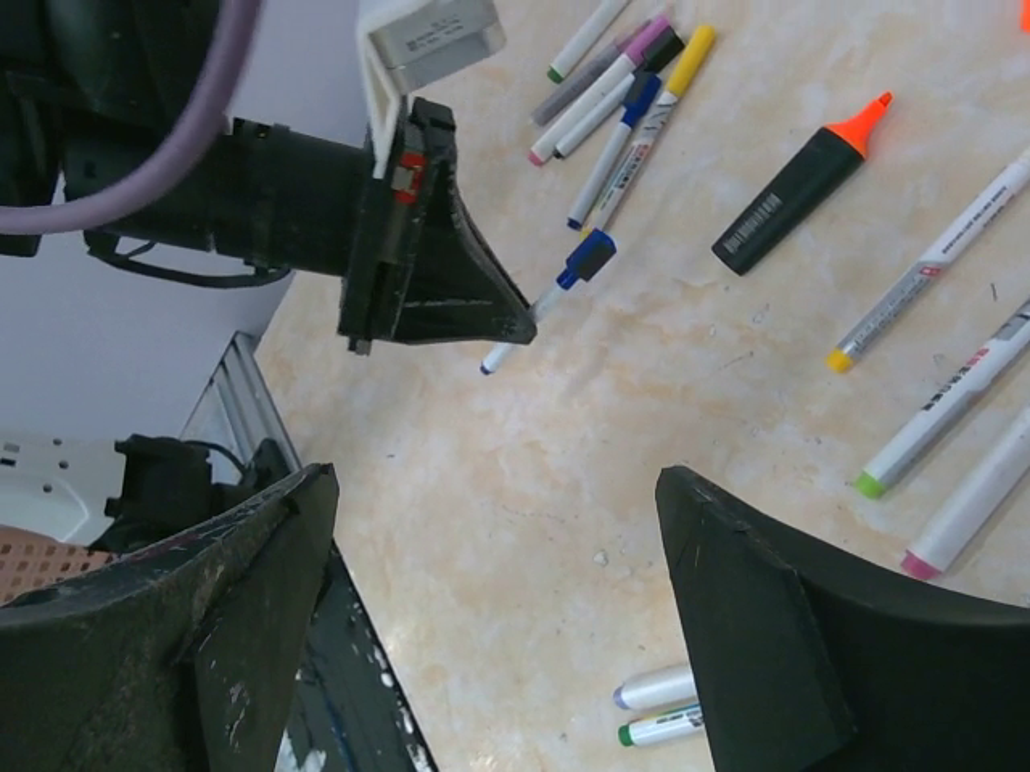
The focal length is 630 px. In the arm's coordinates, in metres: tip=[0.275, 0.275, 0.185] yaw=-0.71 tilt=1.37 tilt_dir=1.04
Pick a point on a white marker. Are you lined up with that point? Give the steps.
White marker: pixel (1003, 467)
Spot straight below the gripper: (776, 566)
Gap right in the picture ≈ 0.087 m
Gap up in the picture ≈ 0.023 m
Picture right, in the arm's axes = (cos(yaw), sin(yaw)) = (cos(-0.71), sin(-0.71)) = (0.758, -0.652)
Picture up, in the arm's axes = (-sin(yaw), cos(yaw)) = (0.652, 0.758)
Move = gap right × picture right + gap up × picture up = 0.087 × (0.758, -0.652) + 0.023 × (0.652, 0.758) = (0.081, -0.039) m
Goal = tip + move = (0.275, 0.275) + (0.081, -0.039) = (0.356, 0.236) m
Length of the move = √(0.081² + (-0.039)²) = 0.090 m
Lined up (within 0.02 m)? 0.090 ≥ 0.02, so no
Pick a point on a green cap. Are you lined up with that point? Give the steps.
Green cap: pixel (866, 486)
Spot straight below the gripper: (776, 566)
Gap right in the picture ≈ 0.043 m
Gap up in the picture ≈ 0.025 m
Picture right, in the arm's axes = (cos(yaw), sin(yaw)) = (cos(-0.71), sin(-0.71)) = (0.758, -0.652)
Picture up, in the arm's axes = (-sin(yaw), cos(yaw)) = (0.652, 0.758)
Move = gap right × picture right + gap up × picture up = 0.043 × (0.758, -0.652) + 0.025 × (0.652, 0.758) = (0.049, -0.009) m
Goal = tip + move = (0.275, 0.275) + (0.049, -0.009) = (0.324, 0.266) m
Length of the move = √(0.049² + (-0.009)²) = 0.050 m
Lined up (within 0.02 m)? 0.050 ≥ 0.02, so no
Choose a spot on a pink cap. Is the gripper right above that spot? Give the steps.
Pink cap: pixel (660, 24)
Spot straight below the gripper: (776, 566)
Gap right in the picture ≈ -0.005 m
Gap up in the picture ≈ 0.324 m
Picture right, in the arm's axes = (cos(yaw), sin(yaw)) = (cos(-0.71), sin(-0.71)) = (0.758, -0.652)
Picture up, in the arm's axes = (-sin(yaw), cos(yaw)) = (0.652, 0.758)
Move = gap right × picture right + gap up × picture up = -0.005 × (0.758, -0.652) + 0.324 × (0.652, 0.758) = (0.207, 0.249) m
Goal = tip + move = (0.275, 0.275) + (0.207, 0.249) = (0.482, 0.524) m
Length of the move = √(0.207² + 0.249²) = 0.324 m
Lined up (within 0.02 m)? 0.324 ≥ 0.02, so no
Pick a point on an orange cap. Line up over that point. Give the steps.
Orange cap: pixel (856, 129)
Spot straight below the gripper: (776, 566)
Gap right in the picture ≈ 0.077 m
Gap up in the picture ≈ 0.181 m
Picture right, in the arm's axes = (cos(yaw), sin(yaw)) = (cos(-0.71), sin(-0.71)) = (0.758, -0.652)
Picture up, in the arm's axes = (-sin(yaw), cos(yaw)) = (0.652, 0.758)
Move = gap right × picture right + gap up × picture up = 0.077 × (0.758, -0.652) + 0.181 × (0.652, 0.758) = (0.176, 0.087) m
Goal = tip + move = (0.275, 0.275) + (0.176, 0.087) = (0.451, 0.362) m
Length of the move = √(0.176² + 0.087²) = 0.196 m
Lined up already (within 0.02 m)? 0.196 ≥ 0.02, so no
